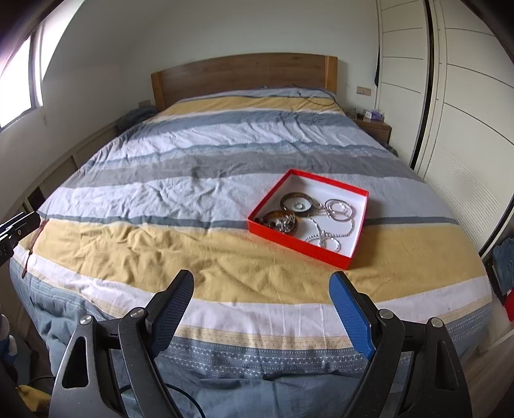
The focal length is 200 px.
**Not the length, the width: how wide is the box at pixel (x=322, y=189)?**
I'd put it at 0.218 m.

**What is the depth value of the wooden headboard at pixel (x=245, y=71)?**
About 1.474 m from the camera.

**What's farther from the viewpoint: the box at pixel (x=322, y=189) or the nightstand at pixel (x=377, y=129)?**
Farther: the nightstand

